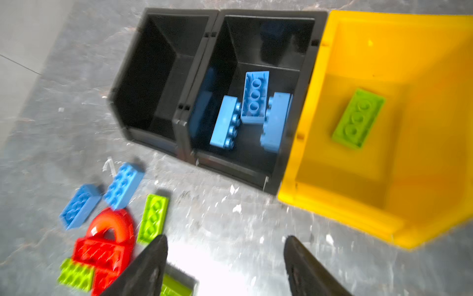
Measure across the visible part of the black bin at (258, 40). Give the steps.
Real size ≈ 11.8 cm
Edges: (196, 74), (303, 104)
Apparent size = sqrt((303 - 196)^2 + (104 - 74)^2) = 111 px
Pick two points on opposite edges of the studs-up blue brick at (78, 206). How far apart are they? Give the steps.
Real size ≈ 4.1 cm
Edges: (70, 200), (89, 214)
Apparent size = sqrt((89 - 70)^2 + (214 - 200)^2) = 24 px
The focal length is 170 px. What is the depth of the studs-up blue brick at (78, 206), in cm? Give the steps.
Distance = focal length * real size / apparent size = 170 * 4.1 / 24 = 29.0 cm
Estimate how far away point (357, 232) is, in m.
0.185
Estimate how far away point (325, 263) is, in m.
0.188
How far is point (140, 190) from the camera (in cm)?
27.7
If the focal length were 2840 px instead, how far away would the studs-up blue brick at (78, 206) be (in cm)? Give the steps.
Distance = focal length * real size / apparent size = 2840 * 4.1 / 24 = 485.2 cm
